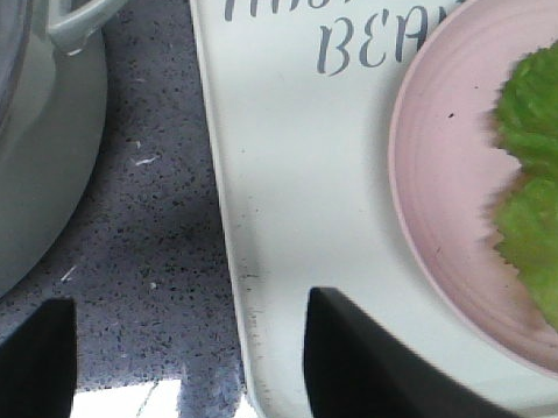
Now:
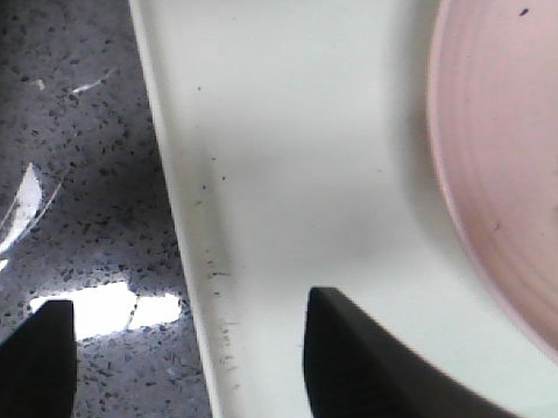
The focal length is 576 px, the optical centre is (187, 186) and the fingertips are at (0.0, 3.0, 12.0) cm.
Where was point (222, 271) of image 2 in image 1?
[253, 274]
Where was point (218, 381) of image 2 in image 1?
[249, 350]
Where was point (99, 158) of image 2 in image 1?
[173, 194]
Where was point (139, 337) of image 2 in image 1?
[191, 320]
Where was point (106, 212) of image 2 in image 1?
[175, 230]
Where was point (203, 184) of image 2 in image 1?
[242, 214]
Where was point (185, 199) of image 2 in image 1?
[231, 223]
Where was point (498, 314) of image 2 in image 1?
[444, 311]
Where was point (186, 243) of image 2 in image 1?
[231, 250]
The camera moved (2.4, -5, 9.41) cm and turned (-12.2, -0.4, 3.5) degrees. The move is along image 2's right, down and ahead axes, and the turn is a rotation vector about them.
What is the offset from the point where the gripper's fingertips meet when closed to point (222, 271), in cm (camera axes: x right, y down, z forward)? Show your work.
Same point in image 1: (253, 274)
Lens distortion: small
Corrected for the turn = (253, 274) rotated by (12.2, 0.4, -3.5) degrees = (258, 146)
Disparity in y = 146 − 271 = -125 px
Pixels from centre = 146 − 186 = -40 px
Depth = (focal length × move down − pixels from centre × move ahead) ÷ disparity = (576 × (-5) − (-40) × 9.41) ÷ (-125) = (-2880 − (-376.4)) ÷ (-125) = -2503.6 ÷ (-125) = 20.0 cm
Right of the camera = (x − centre x) × depth ÷ focal length = (222 − 187) × 20.0 ÷ 576 = 1.2 cm
Down from the camera = (y − centre y) × depth ÷ focal length = (271 − 186) × 20.0 ÷ 576 = 3.0 cm
From the fingertips = (right, down, depth) − fingertips = (1.2, 3.0, 20.0) − (0.0, 3.0, 12.0) = (1.2, 0.0, 8.0) cm
Between the fingers? no
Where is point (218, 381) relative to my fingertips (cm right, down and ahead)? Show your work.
Same point in image 1: (249, 350)
Lens distortion: small
Corrected for the turn = (249, 350) rotated by (12.2, 0.4, -3.5) degrees = (257, 219)
Disparity in y = 219 − 381 = -162 px
Pixels from centre = 219 − 186 = 33 px
Depth = (focal length × move down − pixels from centre × move ahead) ÷ disparity = (576 × (-5) − 33 × 9.41) ÷ (-162) = (-2880 − 310.53) ÷ (-162) = -3190.53 ÷ (-162) = 19.7 cm
Right of the camera = (x − centre x) × depth ÷ focal length = (218 − 187) × 19.7 ÷ 576 = 1.1 cm
Down from the camera = (y − centre y) × depth ÷ focal length = (381 − 186) × 19.7 ÷ 576 = 6.7 cm
From the fingertips = (right, down, depth) − fingertips = (1.1, 6.7, 19.7) − (0.0, 3.0, 12.0) = (1.1, 3.7, 7.7) cm
Between the fingers? no
